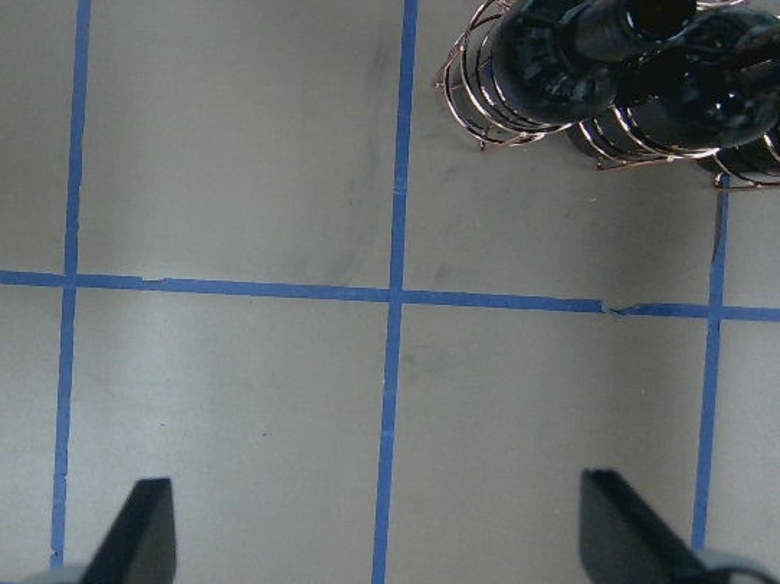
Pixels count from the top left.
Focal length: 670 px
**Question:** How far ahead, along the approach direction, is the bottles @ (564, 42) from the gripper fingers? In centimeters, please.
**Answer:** around 15.5 centimeters

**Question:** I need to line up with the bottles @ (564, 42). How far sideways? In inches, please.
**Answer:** 3.9 inches right

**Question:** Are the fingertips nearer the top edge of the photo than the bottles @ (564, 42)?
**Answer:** no

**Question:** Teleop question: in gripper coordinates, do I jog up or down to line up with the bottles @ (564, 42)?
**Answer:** up

